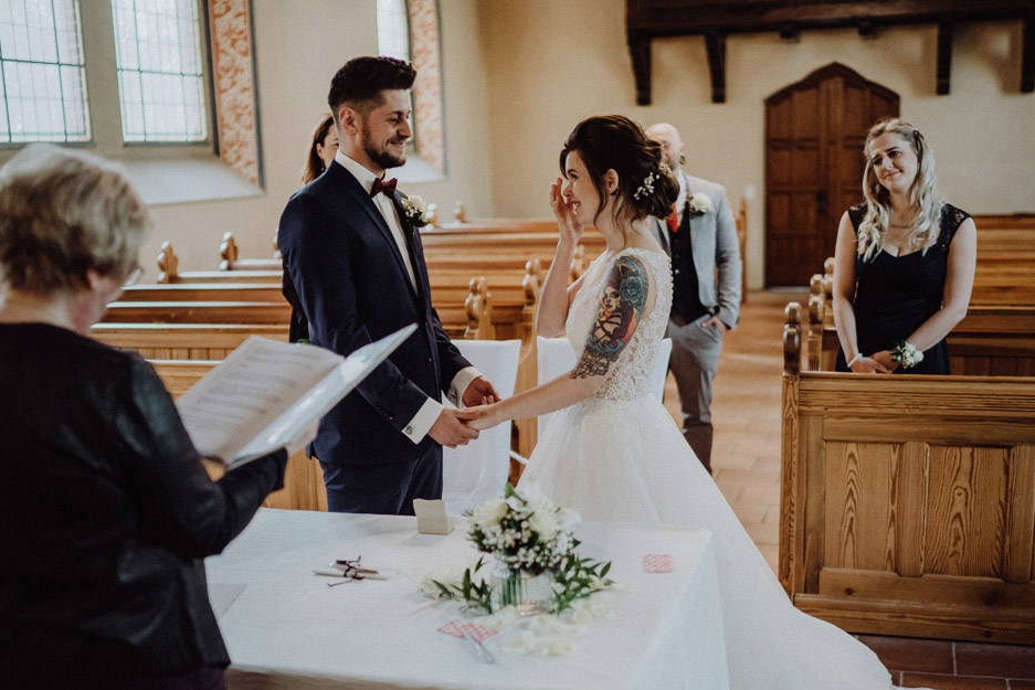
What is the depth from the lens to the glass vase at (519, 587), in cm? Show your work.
Edge pixels: (491, 594), (554, 594)
Real size across the view ≈ 10.1 cm
Size in pixels = 554 - 491 = 63 px
Focal length ≈ 1130 px
Depth = focal length * real size / size in pixels = 1130 * 10.1 / 63 = 181.2 cm
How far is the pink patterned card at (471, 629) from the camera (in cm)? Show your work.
Edge pixels: (437, 629), (499, 633)
Real size across the view ≈ 9.6 cm
Size in pixels = sqrt((499 - 437)^2 + (633 - 629)^2) = 62 px
Depth = focal length * real size / size in pixels = 1130 * 9.6 / 62 = 175.0 cm
